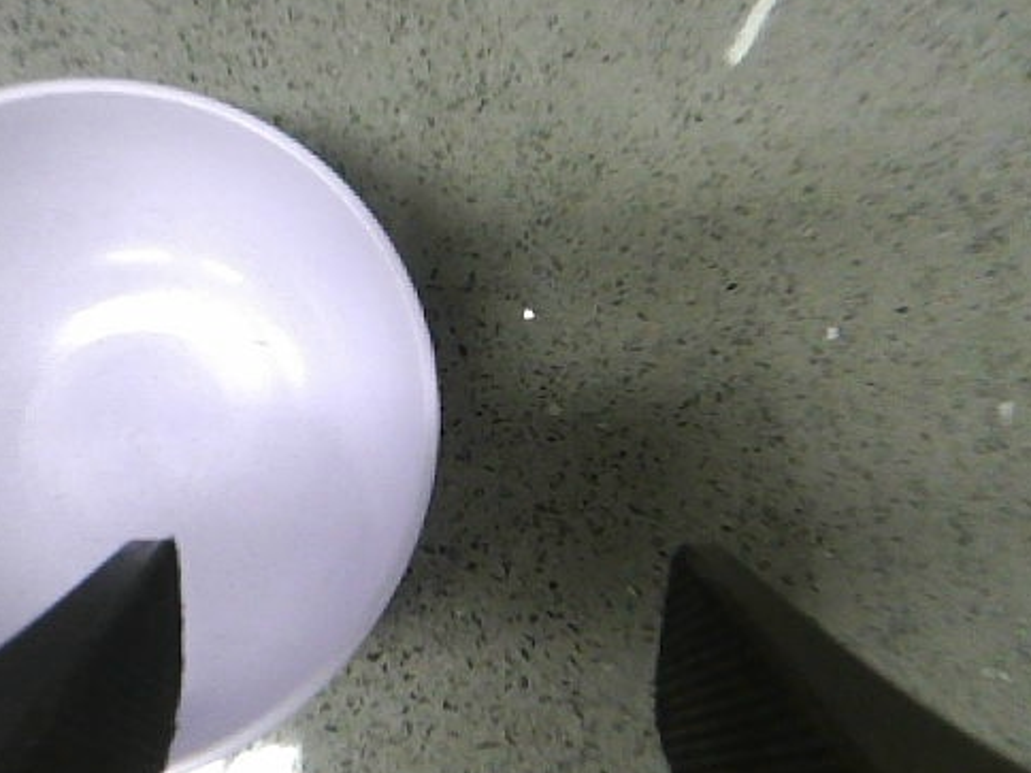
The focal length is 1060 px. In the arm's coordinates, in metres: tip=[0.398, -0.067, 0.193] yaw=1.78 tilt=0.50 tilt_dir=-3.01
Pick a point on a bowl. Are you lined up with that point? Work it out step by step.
Bowl: at (82, 316)
Going straight down, the gripper lands at: (403, 574)
Error right in the picture ~ -0.074 m
Error up in the picture ~ 0.053 m
Picture right, in the arm's axes = (cos(yaw), sin(yaw)) = (cos(1.78), sin(1.78)) = (-0.208, 0.978)
Picture up, in the arm's axes = (-sin(yaw), cos(yaw)) = (-0.978, -0.208)
Move = error right * picture right + error up * picture up = -0.074 * (-0.208, 0.978) + 0.053 * (-0.978, -0.208) = (-0.036, -0.083) m
New position = tip + move = (0.398, -0.067) + (-0.036, -0.083) = (0.362, -0.150) m
Distance to move = sqrt((-0.036)**2 + (-0.083)**2) = 0.090 m
Lined up (within 0.02 m)? 0.090 >= 0.02, so no
